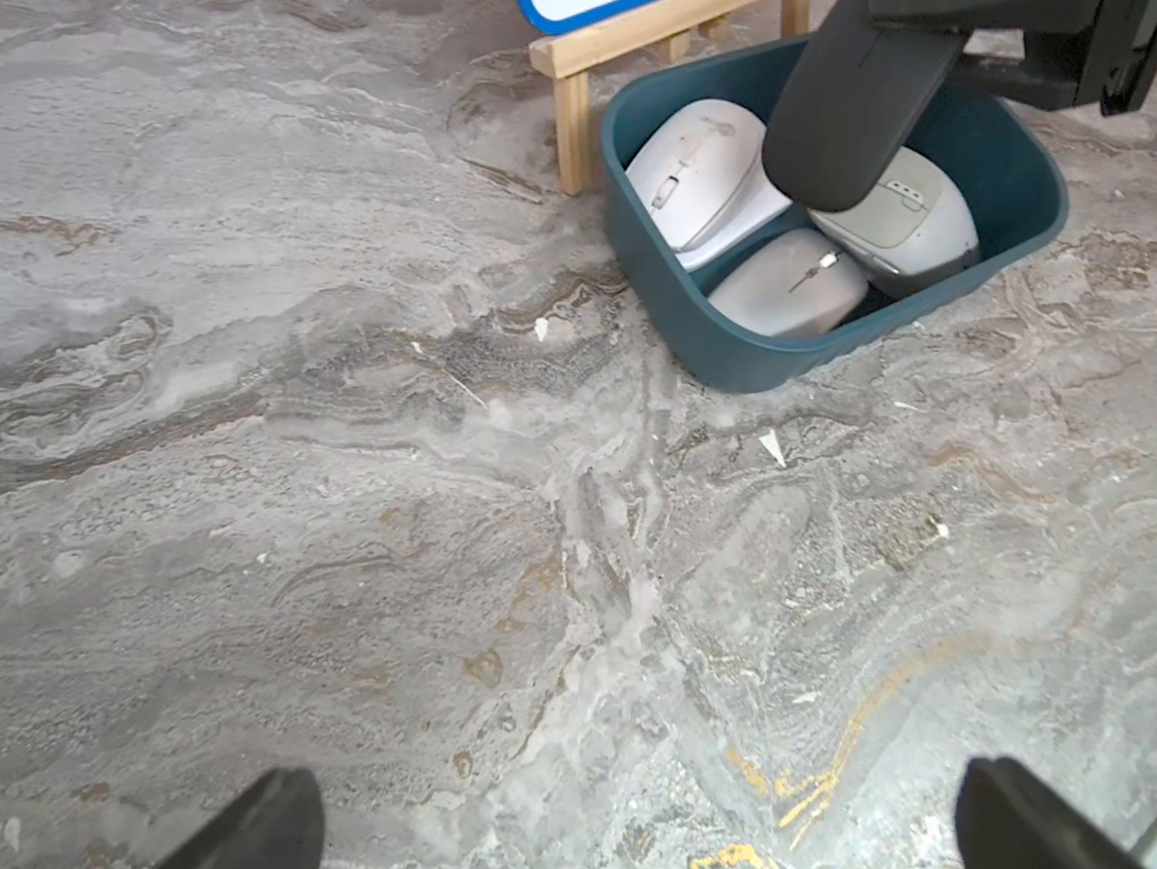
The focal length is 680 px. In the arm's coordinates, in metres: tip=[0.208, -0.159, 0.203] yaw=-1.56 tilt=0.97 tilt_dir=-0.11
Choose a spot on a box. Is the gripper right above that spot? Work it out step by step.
Box: pixel (745, 369)
Where the gripper would land: (558, 784)
Error right in the picture ≈ 0.076 m
Error up in the picture ≈ 0.159 m
Picture right, in the arm's axes = (cos(yaw), sin(yaw)) = (cos(-1.56), sin(-1.56)) = (0.011, -1.000)
Picture up, in the arm's axes = (-sin(yaw), cos(yaw)) = (1.000, 0.011)
Move = error right × picture right + error up × picture up = 0.076 × (0.011, -1.000) + 0.159 × (1.000, 0.011) = (0.160, -0.074) m
New position = tip + move = (0.208, -0.159) + (0.160, -0.074) = (0.368, -0.233) m
Length of the move = √(0.160² + (-0.074)²) = 0.176 m
Lined up (within 0.02 m)? 0.176 ≥ 0.02, so no
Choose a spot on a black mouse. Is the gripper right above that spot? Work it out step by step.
Black mouse: pixel (846, 106)
Where the gripper would land: (558, 784)
Error right in the picture ≈ 0.098 m
Error up in the picture ≈ 0.231 m
Picture right, in the arm's axes = (cos(yaw), sin(yaw)) = (cos(-1.56), sin(-1.56)) = (0.011, -1.000)
Picture up, in the arm's axes = (-sin(yaw), cos(yaw)) = (1.000, 0.011)
Move = error right × picture right + error up × picture up = 0.098 × (0.011, -1.000) + 0.231 × (1.000, 0.011) = (0.232, -0.095) m
New position = tip + move = (0.208, -0.159) + (0.232, -0.095) = (0.440, -0.254) m
Length of the move = √(0.232² + (-0.095)²) = 0.251 m
Lined up (within 0.02 m)? 0.251 ≥ 0.02, so no
